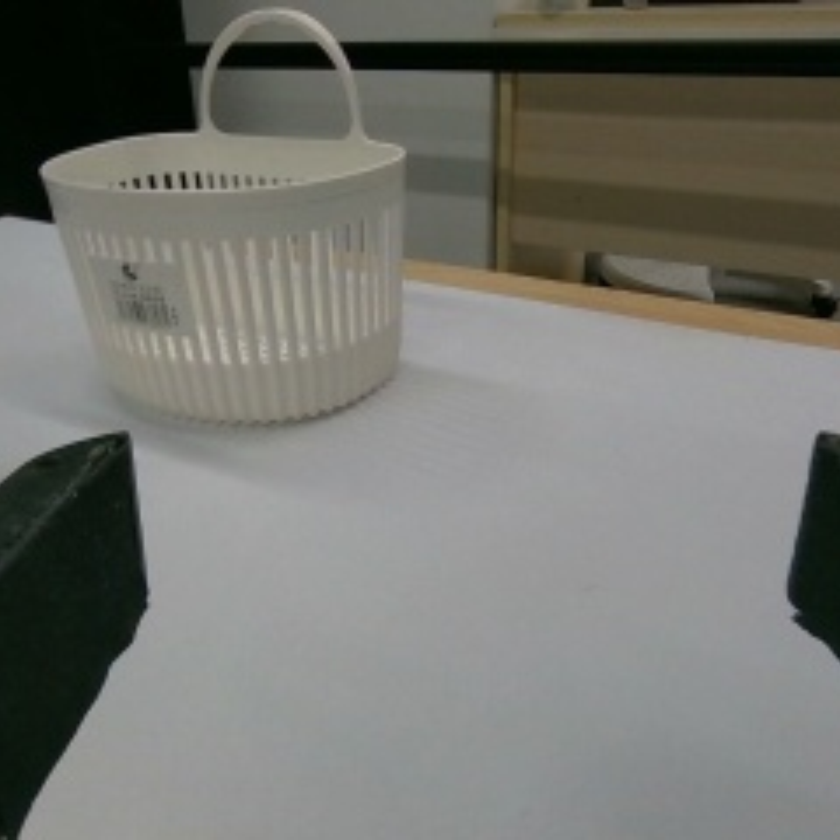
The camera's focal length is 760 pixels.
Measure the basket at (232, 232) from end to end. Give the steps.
True size ≈ 14.0 cm
Endpoints: (76, 278), (400, 178)
Size in the image = sqrt((400 - 76)^2 + (278 - 178)^2) = 339 px
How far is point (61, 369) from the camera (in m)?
0.38
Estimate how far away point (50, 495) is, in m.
0.08
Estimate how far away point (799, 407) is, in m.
0.32
